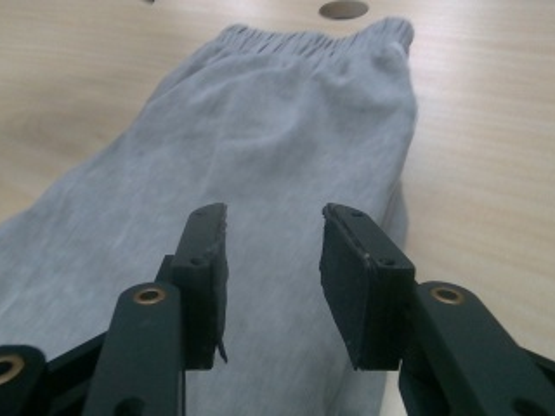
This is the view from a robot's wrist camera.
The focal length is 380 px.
Query: Find the distance between the spot at pixel column 25, row 363 and the camera. [mm]
Result: 52 millimetres
Query: Find the distance between the spot at pixel column 385, row 82 and the camera. [mm]
Result: 225 millimetres
Query: Find the distance between the spot at pixel column 196, row 319 and the camera. [mm]
Result: 75 millimetres
Query: Find the distance between the spot at pixel column 2, row 156 and the camera. [mm]
Result: 278 millimetres
